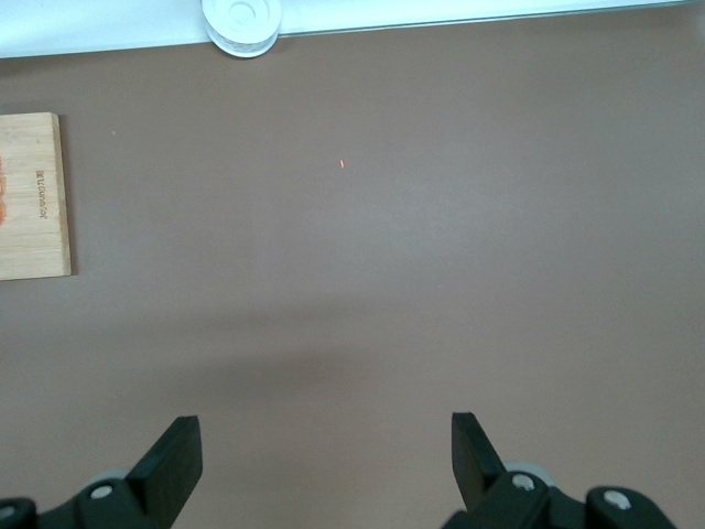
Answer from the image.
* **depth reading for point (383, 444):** 639 millimeters.
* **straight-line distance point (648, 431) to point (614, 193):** 362 millimeters.
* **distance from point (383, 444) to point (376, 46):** 592 millimeters.
